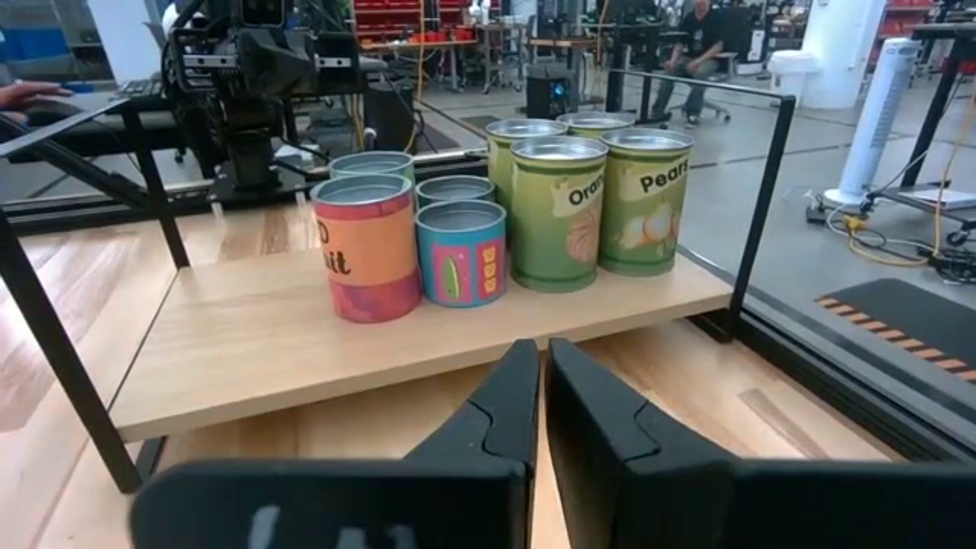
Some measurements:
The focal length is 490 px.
Prompt: Tell me which way the yellow-green can at pixel (648, 151) should move sideways to be centred in the frame.
Response: Left.

Prompt: Is the blue can at pixel (476, 227) over 10 cm across?
Response: No.

Prompt: The blue can at pixel (476, 227) is fixed in place; which horizontal direction should the yellow-green can at pixel (648, 151) be shifted to reach it?
Response: Left.

